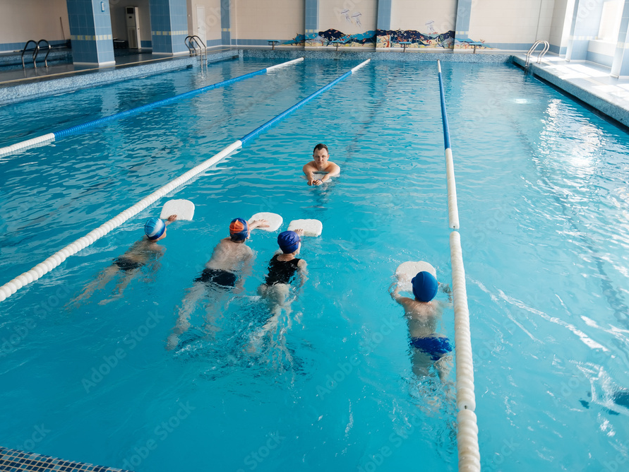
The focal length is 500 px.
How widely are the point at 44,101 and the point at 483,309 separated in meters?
9.97

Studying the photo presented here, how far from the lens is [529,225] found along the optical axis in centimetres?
467

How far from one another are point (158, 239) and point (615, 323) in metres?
3.26

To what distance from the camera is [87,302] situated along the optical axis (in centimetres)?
337

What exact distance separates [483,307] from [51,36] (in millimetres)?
18869

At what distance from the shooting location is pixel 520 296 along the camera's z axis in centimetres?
355

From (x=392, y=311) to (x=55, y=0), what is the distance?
61.7 feet

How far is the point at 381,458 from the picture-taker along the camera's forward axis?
230 cm

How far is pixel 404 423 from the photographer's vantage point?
250cm

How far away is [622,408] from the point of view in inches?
102

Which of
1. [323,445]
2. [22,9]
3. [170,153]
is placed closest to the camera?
[323,445]

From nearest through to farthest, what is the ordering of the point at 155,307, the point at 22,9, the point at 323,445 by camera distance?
the point at 323,445 < the point at 155,307 < the point at 22,9

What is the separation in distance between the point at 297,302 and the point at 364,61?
16.0m

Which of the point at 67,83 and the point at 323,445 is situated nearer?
the point at 323,445

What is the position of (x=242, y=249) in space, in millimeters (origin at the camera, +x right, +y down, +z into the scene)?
(-531, 96, 3673)

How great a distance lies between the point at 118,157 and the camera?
6543mm

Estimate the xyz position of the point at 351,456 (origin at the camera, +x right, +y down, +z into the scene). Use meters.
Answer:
(0.17, 1.01, 2.30)

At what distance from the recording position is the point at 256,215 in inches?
182

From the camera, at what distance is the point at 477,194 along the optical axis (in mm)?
5403

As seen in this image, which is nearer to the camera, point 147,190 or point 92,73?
point 147,190

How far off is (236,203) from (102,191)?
1.50 metres

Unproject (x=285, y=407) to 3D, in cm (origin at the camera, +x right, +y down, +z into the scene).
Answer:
(-15, 88, 256)

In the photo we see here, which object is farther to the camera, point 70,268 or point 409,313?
point 70,268
